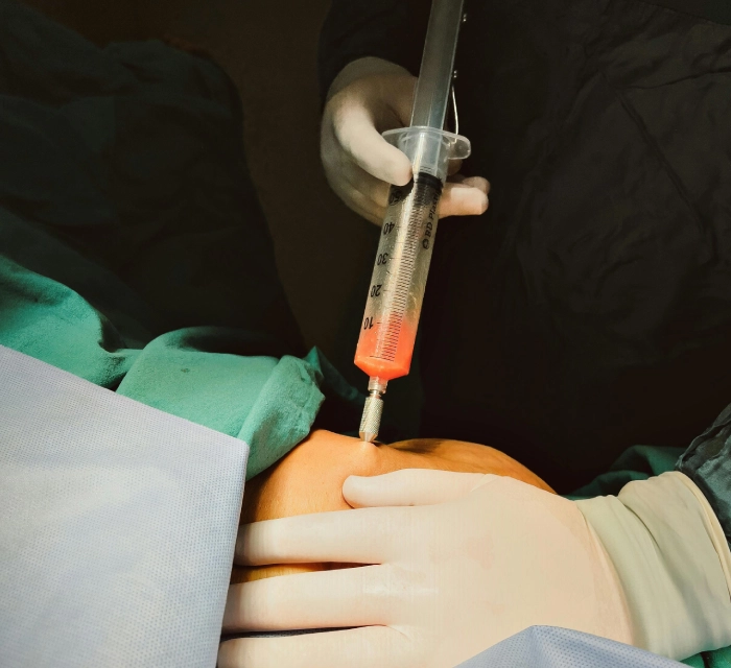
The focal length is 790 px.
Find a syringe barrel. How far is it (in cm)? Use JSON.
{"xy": [405, 255], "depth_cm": 40.1}
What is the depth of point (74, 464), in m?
0.309
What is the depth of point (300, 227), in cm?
52.1
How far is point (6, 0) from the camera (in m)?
0.458
